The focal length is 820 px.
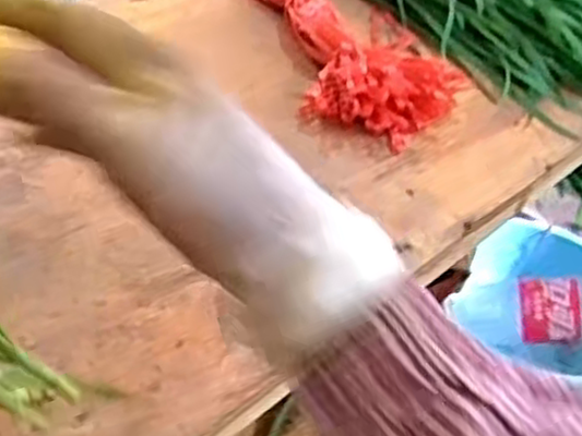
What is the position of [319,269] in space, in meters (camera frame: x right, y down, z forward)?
(0.008, 0.015, 0.241)

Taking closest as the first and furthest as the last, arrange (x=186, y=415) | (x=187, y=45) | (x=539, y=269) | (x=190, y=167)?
1. (x=190, y=167)
2. (x=186, y=415)
3. (x=187, y=45)
4. (x=539, y=269)

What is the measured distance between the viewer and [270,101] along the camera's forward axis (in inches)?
27.18

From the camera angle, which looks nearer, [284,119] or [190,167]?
[190,167]

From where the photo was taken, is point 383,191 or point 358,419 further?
point 383,191

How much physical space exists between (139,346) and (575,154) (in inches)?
15.69

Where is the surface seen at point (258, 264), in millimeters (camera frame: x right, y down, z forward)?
(-10, 14, 243)

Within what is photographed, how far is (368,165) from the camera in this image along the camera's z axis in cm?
63.6

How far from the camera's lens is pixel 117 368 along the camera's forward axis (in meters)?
0.448

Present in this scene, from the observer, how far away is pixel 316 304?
0.243m

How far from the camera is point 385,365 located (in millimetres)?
242

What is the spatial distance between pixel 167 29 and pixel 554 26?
0.349 m

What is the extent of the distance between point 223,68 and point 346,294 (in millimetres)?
517

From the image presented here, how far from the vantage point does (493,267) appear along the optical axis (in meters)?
1.192

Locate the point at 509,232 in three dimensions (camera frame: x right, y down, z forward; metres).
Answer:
(0.297, 0.021, 1.172)

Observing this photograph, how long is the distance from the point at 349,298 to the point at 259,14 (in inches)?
23.49

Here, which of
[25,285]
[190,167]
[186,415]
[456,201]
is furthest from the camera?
[456,201]

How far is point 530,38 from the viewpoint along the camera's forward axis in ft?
2.532

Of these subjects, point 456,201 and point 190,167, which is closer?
point 190,167

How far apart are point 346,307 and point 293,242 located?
0.082ft

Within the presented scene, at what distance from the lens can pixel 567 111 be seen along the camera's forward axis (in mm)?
715

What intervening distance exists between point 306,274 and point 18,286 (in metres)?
0.304

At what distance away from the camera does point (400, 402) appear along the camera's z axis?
0.794 feet
